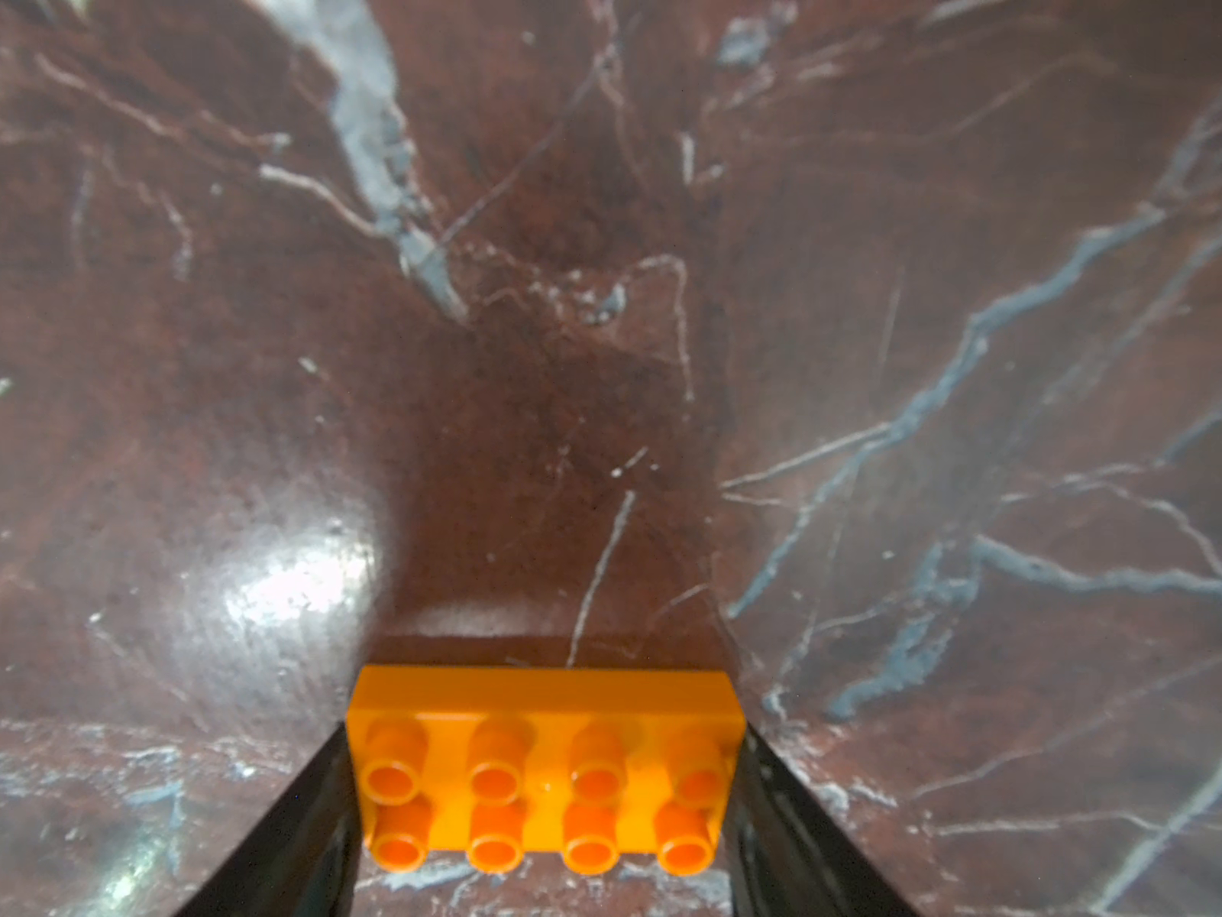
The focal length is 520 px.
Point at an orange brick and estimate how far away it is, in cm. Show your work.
Location: (502, 762)
Opposite edges: (354, 767), (731, 774)
Apparent size = √((731 − 354)² + (774 − 767)²) = 377 px
Real size ≈ 6.0 cm
Depth = focal length × real size ÷ apparent size = 520 × 6.0 ÷ 377 = 8.3 cm
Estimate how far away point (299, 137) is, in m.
0.061
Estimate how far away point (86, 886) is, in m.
0.112
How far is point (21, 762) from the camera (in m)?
0.098
